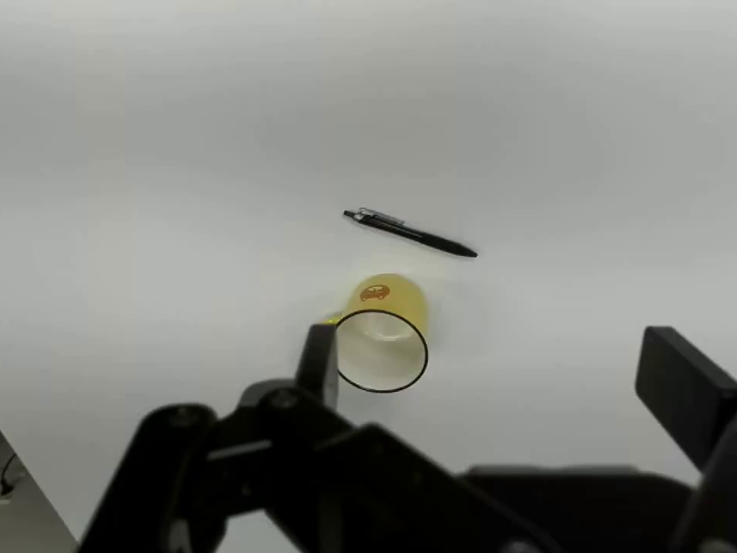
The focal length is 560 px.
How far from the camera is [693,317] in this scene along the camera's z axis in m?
0.563

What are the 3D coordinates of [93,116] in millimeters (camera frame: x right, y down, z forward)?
(-267, -156, 559)

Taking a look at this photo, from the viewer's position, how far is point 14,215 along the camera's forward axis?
0.627m

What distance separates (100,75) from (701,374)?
56.7 cm

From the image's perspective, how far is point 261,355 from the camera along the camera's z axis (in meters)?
0.668

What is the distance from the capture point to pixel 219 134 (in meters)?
0.547

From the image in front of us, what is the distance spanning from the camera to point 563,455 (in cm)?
67.3

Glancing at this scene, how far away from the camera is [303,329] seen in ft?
2.103

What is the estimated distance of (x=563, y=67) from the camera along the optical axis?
473 mm

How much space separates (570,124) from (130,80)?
405mm

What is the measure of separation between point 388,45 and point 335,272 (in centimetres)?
23.1

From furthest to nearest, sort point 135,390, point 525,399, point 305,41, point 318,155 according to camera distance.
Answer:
point 135,390
point 525,399
point 318,155
point 305,41

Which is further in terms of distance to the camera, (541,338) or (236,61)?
(541,338)

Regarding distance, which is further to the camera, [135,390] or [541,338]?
[135,390]

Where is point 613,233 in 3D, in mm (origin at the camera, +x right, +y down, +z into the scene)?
(235, -41, 535)

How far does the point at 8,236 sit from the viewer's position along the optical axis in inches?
25.24

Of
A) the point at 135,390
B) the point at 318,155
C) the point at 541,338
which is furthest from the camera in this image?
the point at 135,390

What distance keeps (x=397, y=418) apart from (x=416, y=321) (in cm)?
19.2

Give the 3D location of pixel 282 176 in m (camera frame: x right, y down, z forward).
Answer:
(-0.085, -0.099, 0.558)

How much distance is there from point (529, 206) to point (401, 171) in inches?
4.98

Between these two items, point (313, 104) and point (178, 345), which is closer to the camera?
point (313, 104)

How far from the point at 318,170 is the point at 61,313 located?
37.4cm

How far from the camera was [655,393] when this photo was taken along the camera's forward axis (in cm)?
14.8
